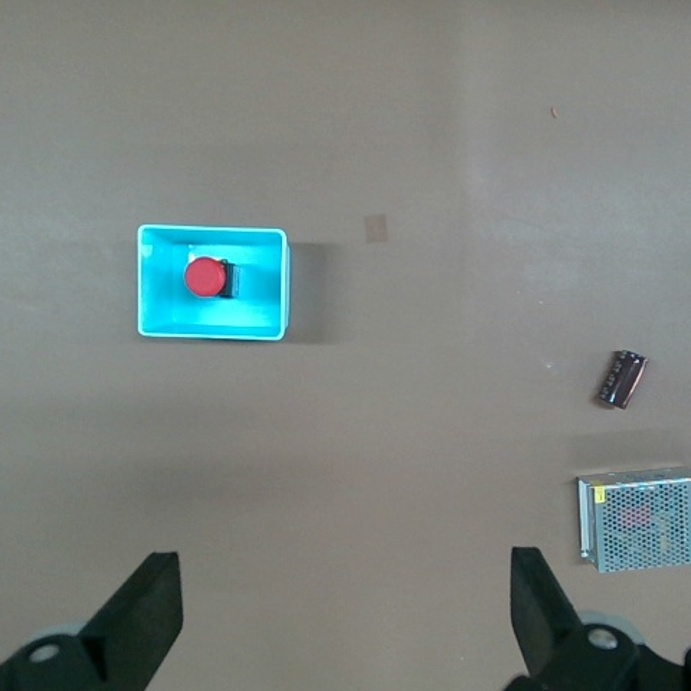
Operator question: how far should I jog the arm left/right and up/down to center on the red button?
0.161 meters left, 0.103 meters up.

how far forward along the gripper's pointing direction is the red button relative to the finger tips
0.377 meters.

